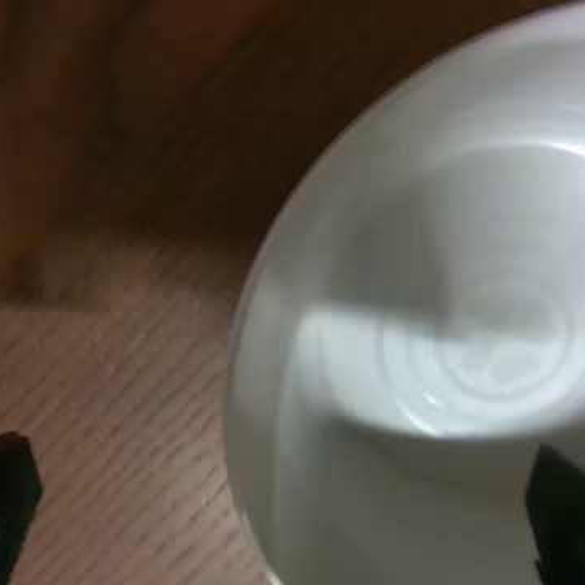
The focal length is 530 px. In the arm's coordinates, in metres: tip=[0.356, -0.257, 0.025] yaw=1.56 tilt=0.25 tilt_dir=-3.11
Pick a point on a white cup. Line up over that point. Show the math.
White cup: at (524, 290)
Spot straight below the gripper: (276, 409)
Offset right in the image ~ 0.057 m
Offset up in the image ~ 0.031 m
Image right, in the arm's axes = (cos(yaw), sin(yaw)) = (cos(1.56), sin(1.56)) = (0.011, 1.000)
Image up, in the arm's axes = (-sin(yaw), cos(yaw)) = (-1.000, 0.011)
Move = offset right * image right + offset up * image up = 0.057 * (0.011, 1.000) + 0.031 * (-1.000, 0.011) = (-0.030, 0.057) m
New position = tip + move = (0.356, -0.257) + (-0.030, 0.057) = (0.326, -0.200) m
Distance to move = sqrt((-0.030)**2 + 0.057**2) = 0.064 m
Lined up to begin with (within 0.02 m)? 0.064 >= 0.02, so no
